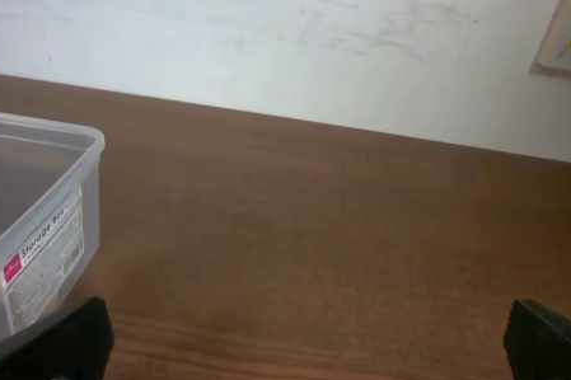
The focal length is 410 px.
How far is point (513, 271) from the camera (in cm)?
39.6
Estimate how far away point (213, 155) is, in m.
0.496
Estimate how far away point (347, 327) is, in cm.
30.6
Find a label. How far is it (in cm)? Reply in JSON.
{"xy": [41, 264], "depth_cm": 23.8}
